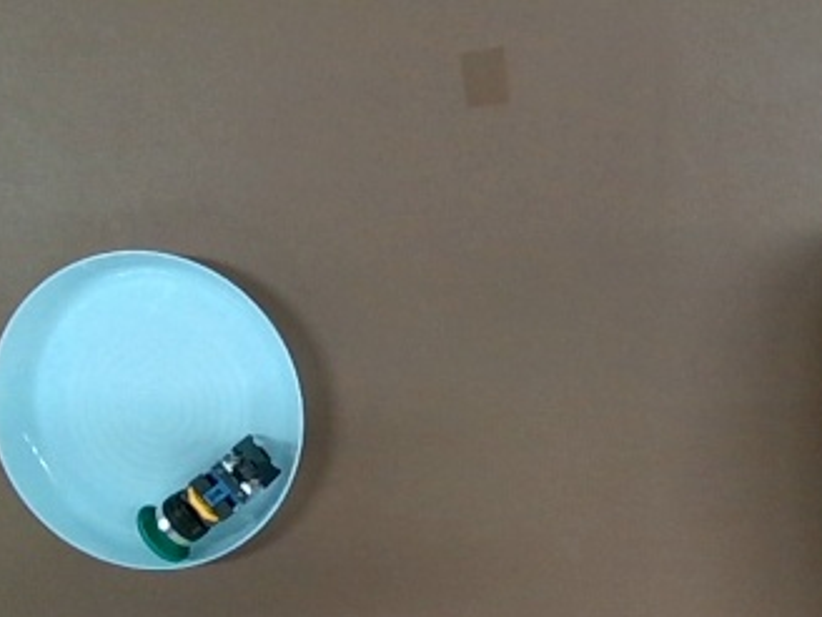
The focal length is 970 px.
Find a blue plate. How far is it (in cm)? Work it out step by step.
Location: (76, 374)
Opposite edges: (146, 252), (146, 570)
Apparent size = 570 - 252 = 318 px
Real size: about 18.3 cm
Depth = focal length * real size / apparent size = 970 * 18.3 / 318 = 55.8 cm
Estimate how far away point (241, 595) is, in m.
0.580
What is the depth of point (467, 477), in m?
0.559
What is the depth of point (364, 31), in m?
0.523
